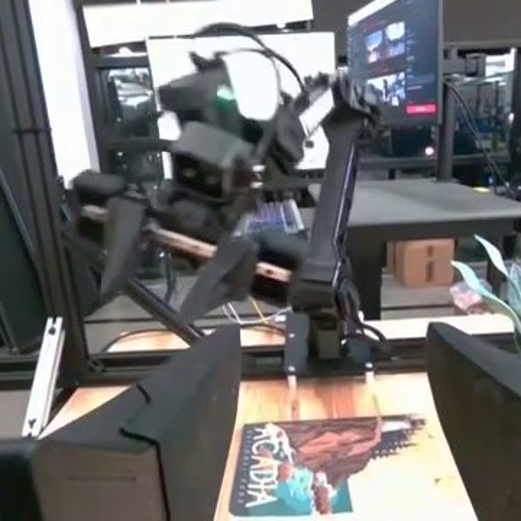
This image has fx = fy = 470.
How much more must the gripper move forward for its fingers to be level with the book seen at x=316, y=463, in m? Digits only.
Answer: 0.277
Teleop question: on the wrist feed, do I drive up or down to aim at the book seen at x=316, y=463?
Answer: down
